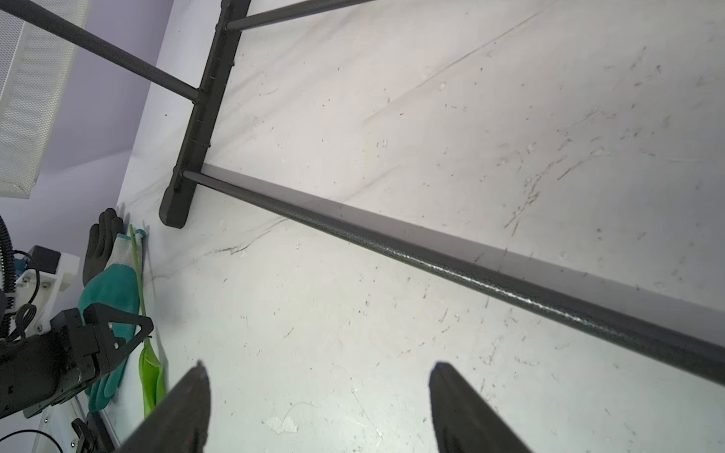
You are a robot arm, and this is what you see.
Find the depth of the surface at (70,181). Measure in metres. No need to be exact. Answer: 0.52 metres.
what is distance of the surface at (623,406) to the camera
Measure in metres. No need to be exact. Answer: 0.17 metres.
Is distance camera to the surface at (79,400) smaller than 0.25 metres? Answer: Nope.
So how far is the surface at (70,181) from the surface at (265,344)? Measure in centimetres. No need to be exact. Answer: 52 centimetres.
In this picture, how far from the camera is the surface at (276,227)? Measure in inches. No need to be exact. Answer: 12 inches.
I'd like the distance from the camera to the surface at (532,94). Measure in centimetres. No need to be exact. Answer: 20 centimetres.
